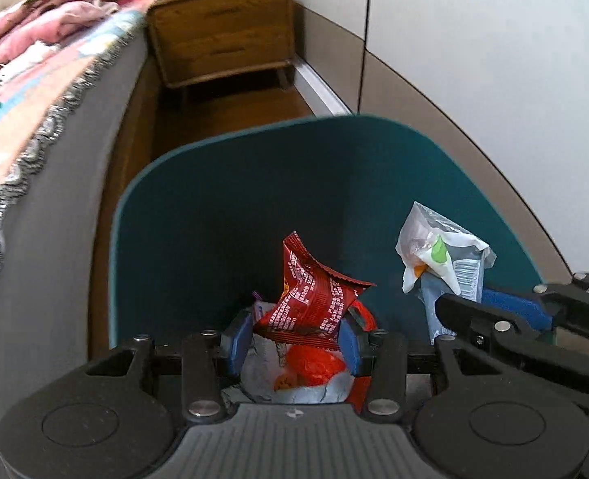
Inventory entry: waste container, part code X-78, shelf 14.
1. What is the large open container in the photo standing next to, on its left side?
A bed with a grey side
2. The point at column 183, row 277 is less than 40 cm from camera, true? Yes or no?
yes
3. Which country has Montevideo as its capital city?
Uruguay
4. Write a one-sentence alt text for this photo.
A robot gripper holds a crumpled red wrapper over a dark teal bin with other litter in it.
5. Find the depth of the point at column 353, row 106. Roughly is fine.
The depth of the point at column 353, row 106 is 72 cm.
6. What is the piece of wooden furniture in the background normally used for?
It is normally used for storing small belongings, often beside a bed.
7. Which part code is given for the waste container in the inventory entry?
X-78
